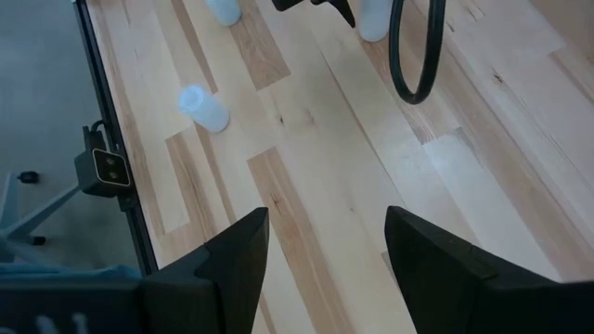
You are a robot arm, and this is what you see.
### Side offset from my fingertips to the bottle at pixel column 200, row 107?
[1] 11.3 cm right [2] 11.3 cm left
2

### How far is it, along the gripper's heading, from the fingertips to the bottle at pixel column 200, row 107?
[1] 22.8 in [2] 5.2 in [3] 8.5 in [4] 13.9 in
3

